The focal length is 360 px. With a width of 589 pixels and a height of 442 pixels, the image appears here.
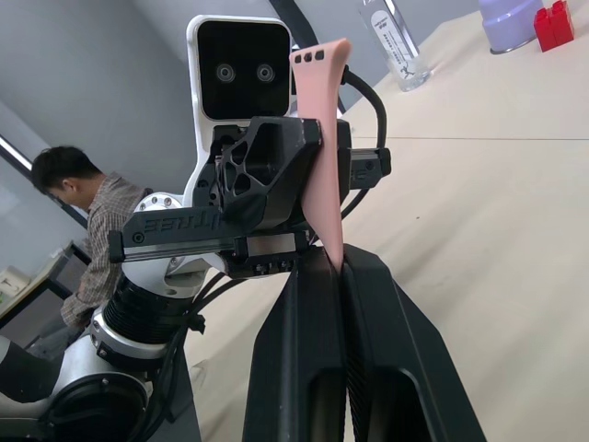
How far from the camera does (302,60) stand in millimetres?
88

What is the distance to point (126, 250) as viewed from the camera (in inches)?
4.85

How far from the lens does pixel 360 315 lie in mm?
66

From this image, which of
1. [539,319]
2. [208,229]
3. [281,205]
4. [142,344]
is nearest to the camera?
[281,205]

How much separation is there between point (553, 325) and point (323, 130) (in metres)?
0.194

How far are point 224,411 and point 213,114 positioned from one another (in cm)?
25.6

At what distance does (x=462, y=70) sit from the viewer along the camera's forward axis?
534 millimetres

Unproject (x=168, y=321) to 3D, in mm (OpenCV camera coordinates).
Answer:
(-94, 73, 268)

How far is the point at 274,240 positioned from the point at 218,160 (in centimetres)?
4.3

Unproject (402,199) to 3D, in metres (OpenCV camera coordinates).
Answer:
(0.112, -0.025, 0.377)

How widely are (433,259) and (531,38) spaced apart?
0.378 m

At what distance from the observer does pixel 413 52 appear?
0.577m

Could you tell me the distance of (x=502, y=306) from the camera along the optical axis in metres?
0.224

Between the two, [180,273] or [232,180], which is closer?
[232,180]

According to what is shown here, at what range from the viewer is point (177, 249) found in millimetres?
131

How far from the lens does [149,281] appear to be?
0.812 ft

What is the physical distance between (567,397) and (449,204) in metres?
0.184

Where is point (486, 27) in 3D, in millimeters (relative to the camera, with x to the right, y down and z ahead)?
(265, -273, 493)

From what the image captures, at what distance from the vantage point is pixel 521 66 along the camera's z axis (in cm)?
43.2

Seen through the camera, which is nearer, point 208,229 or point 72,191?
point 208,229

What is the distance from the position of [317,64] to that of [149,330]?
242 millimetres

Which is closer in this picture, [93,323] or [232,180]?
[232,180]

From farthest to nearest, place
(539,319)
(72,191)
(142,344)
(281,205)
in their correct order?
1. (72,191)
2. (142,344)
3. (539,319)
4. (281,205)
